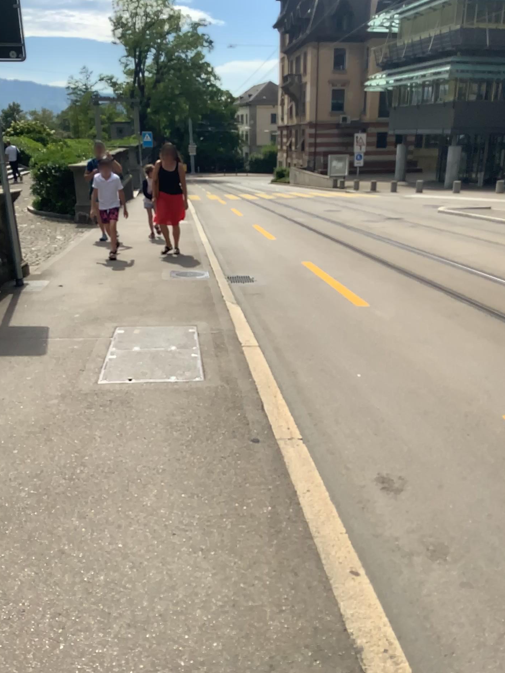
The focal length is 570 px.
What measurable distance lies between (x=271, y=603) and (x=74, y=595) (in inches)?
27.1

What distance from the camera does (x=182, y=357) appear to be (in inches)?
174

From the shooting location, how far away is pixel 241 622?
6.22 feet

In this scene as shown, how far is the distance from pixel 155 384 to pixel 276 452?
1.20 metres

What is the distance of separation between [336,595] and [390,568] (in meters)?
0.35

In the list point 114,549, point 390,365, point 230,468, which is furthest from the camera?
point 390,365

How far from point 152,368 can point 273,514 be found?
1.98 m

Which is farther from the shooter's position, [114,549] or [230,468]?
[230,468]

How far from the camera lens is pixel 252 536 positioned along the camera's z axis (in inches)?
92.0

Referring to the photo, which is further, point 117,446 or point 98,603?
point 117,446

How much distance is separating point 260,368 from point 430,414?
1.25 meters

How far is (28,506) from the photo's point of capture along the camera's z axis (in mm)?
2496

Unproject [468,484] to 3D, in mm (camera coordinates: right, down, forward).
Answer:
(1087, 746, 2856)

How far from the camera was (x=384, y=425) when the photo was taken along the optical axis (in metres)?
3.50

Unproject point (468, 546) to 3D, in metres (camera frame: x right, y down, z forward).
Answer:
(0.91, 0.89, 2.39)

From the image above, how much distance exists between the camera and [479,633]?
196 centimetres

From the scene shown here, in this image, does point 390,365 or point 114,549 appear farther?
point 390,365

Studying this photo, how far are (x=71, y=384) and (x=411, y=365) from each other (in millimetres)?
2537

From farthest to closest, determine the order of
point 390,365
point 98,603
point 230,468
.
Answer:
point 390,365
point 230,468
point 98,603

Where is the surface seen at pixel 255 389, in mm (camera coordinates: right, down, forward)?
(18, 364, 3839)

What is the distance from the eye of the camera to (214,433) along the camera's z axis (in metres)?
3.21

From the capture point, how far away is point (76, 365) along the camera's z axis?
4260 mm

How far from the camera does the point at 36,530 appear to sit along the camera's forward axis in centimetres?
234
